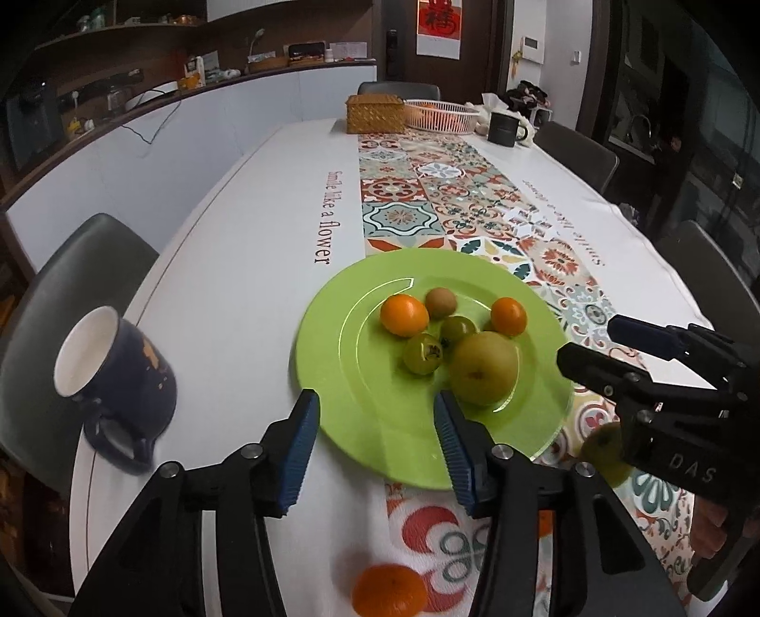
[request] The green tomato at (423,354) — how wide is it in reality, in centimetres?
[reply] 3.0
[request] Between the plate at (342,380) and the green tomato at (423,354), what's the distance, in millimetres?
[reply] 59
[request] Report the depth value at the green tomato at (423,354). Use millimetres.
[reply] 197
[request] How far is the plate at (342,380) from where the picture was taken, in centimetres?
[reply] 20.0
